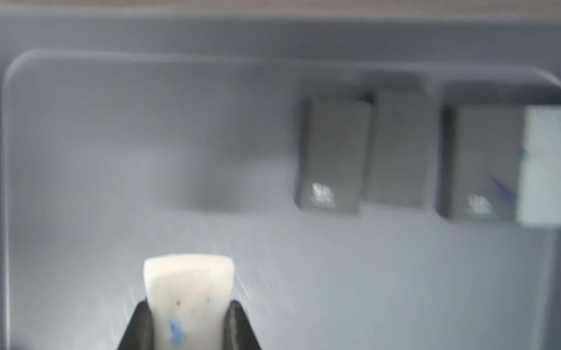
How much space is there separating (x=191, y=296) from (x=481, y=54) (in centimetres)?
13.5

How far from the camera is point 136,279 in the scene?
6.05 inches

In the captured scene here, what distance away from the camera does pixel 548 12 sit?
0.16 m

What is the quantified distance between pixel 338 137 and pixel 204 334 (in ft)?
0.29

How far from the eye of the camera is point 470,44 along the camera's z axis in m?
0.13

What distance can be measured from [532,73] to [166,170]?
159 millimetres

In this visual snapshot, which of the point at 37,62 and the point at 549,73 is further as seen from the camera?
the point at 549,73

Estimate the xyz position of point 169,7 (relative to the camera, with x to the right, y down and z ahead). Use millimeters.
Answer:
(-49, -71, 133)

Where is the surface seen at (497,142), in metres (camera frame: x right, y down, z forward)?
(0.081, -0.013, 0.154)

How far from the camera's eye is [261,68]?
143mm

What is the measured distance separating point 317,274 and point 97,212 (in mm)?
108

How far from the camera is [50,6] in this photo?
0.12 m

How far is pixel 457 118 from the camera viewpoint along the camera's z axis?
150mm

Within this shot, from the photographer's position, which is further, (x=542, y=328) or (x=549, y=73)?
(x=542, y=328)

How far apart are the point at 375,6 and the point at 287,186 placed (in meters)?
0.08

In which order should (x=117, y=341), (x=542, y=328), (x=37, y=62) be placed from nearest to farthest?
1. (x=117, y=341)
2. (x=37, y=62)
3. (x=542, y=328)

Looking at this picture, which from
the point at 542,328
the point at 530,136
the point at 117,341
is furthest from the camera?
the point at 542,328

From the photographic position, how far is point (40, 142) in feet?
0.44

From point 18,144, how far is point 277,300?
0.15 metres

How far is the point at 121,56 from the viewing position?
13.2 cm

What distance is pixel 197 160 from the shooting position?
147mm

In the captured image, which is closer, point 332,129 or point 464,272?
point 332,129

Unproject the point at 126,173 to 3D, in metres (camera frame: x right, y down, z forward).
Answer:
(-0.074, 0.000, 0.143)
